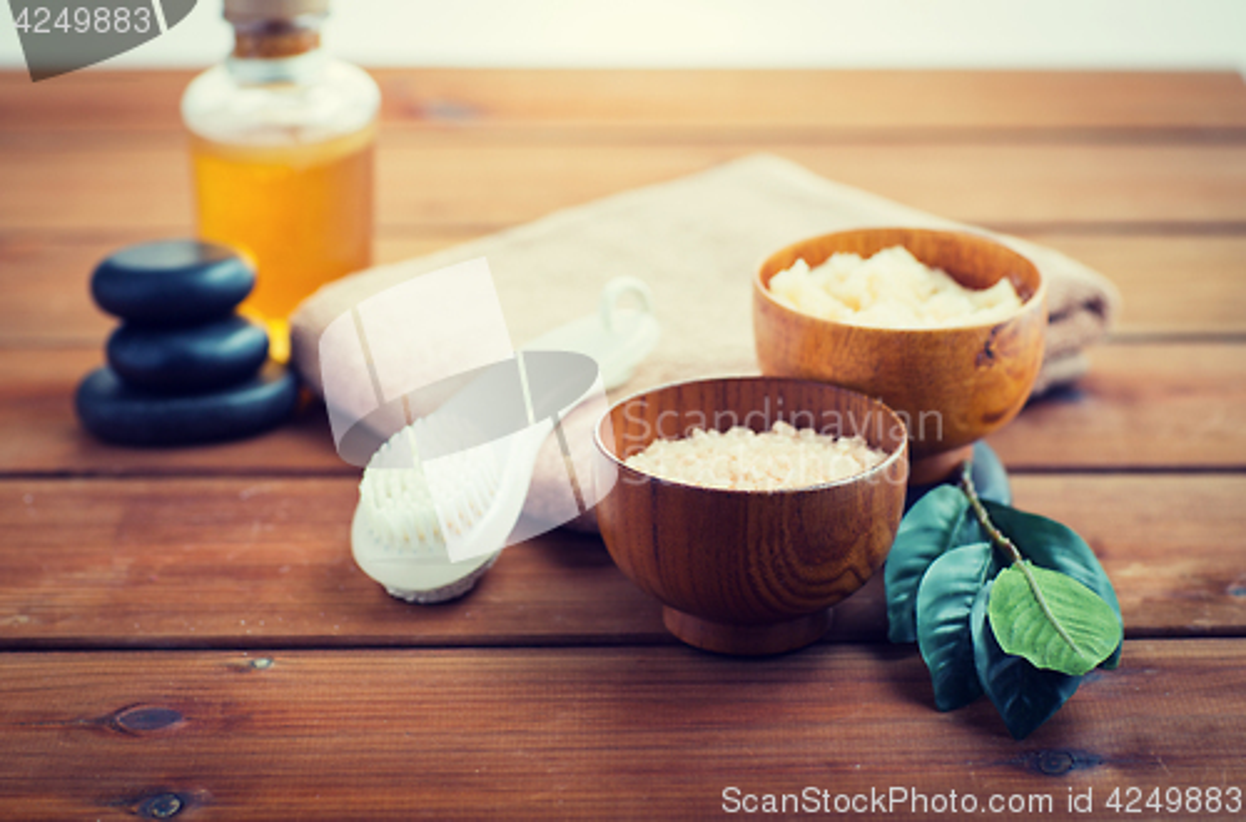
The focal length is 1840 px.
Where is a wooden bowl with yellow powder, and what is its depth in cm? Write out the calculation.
Location: (913, 340)
Edges: (753, 285), (1037, 372)
Span in pixels = √((1037 − 753)² + (372 − 285)²) = 297 px
True span ≈ 10.8 cm
Distance = focal length × true span ÷ span in pixels = 1840 × 10.8 ÷ 297 = 66.9 cm
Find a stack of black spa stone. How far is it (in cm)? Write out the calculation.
Location: (180, 349)
Edges: (150, 242), (205, 442)
Span in pixels = √((205 − 150)² + (442 − 242)²) = 207 px
True span ≈ 8.6 cm
Distance = focal length × true span ÷ span in pixels = 1840 × 8.6 ÷ 207 = 76.4 cm
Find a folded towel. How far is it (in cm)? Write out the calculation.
Location: (696, 267)
Edges: (292, 320), (1100, 275)
Span in pixels = √((1100 − 292)² + (320 − 275)²) = 809 px
True span ≈ 38.4 cm
Distance = focal length × true span ÷ span in pixels = 1840 × 38.4 ÷ 809 = 87.3 cm
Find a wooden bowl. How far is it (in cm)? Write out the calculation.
Location: (748, 531)
Edges: (599, 514), (900, 514)
Span in pixels = 900 − 599 = 301 px
True span ≈ 9.8 cm
Distance = focal length × true span ÷ span in pixels = 1840 × 9.8 ÷ 301 = 59.9 cm
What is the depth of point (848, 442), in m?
0.64
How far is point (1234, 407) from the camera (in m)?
0.80
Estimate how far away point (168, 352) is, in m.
0.76
